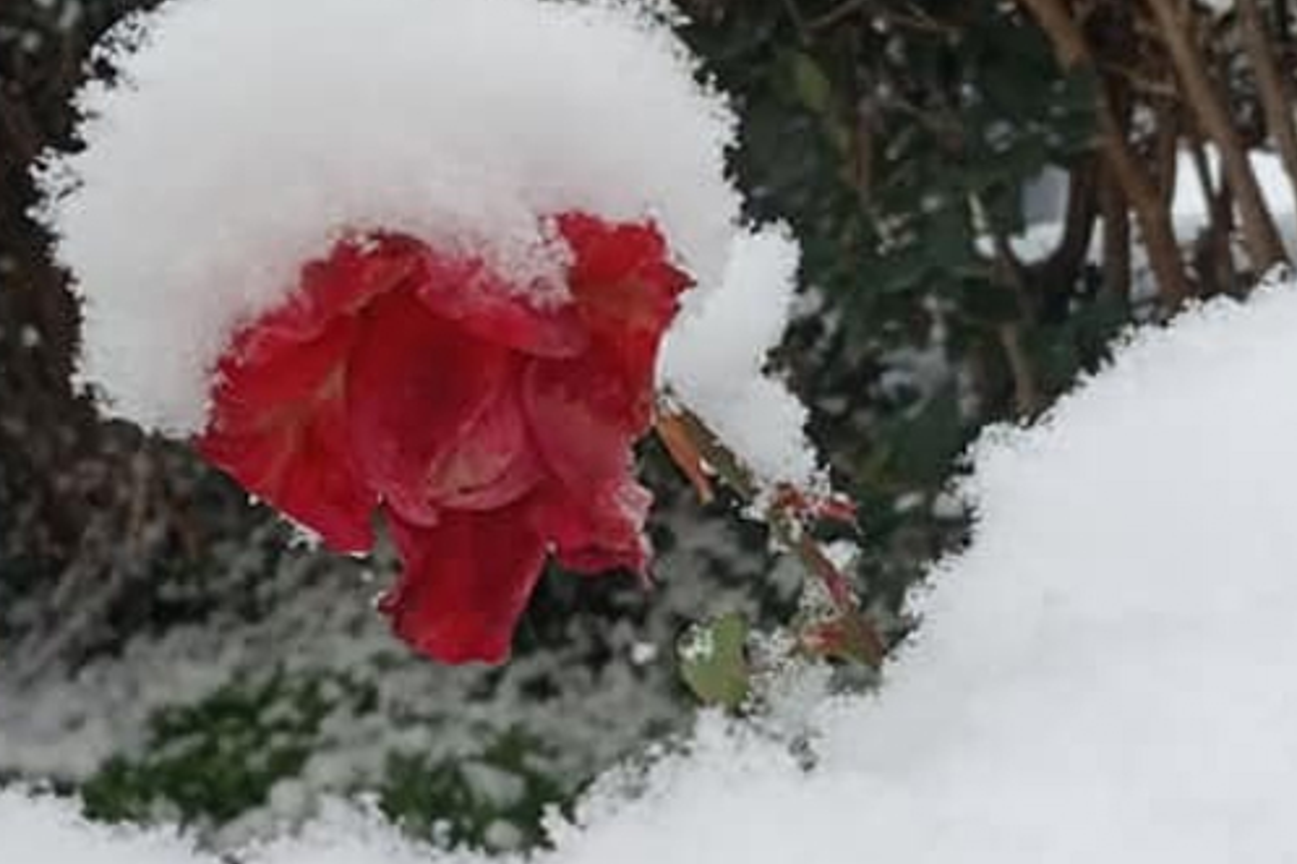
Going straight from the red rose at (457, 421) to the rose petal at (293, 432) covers 0.9 in.
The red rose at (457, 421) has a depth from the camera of 20.7 in.
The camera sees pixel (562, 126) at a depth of 19.9 in.
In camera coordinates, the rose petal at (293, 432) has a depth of 20.8 in.
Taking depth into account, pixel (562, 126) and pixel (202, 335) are 2.2 in apart.
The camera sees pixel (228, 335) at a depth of 20.0 in.
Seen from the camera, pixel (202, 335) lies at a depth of 20.1 in.
